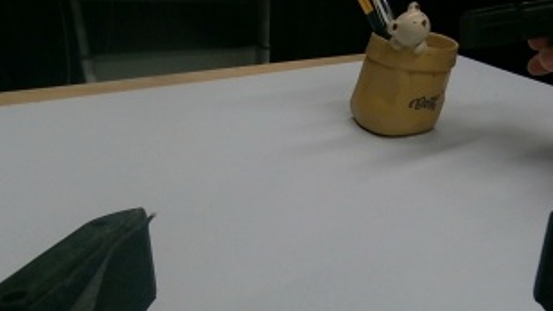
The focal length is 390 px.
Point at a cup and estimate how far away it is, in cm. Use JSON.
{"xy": [399, 92], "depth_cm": 32.2}
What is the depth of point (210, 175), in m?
0.27
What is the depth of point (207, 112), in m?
0.36
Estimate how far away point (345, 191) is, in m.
0.27
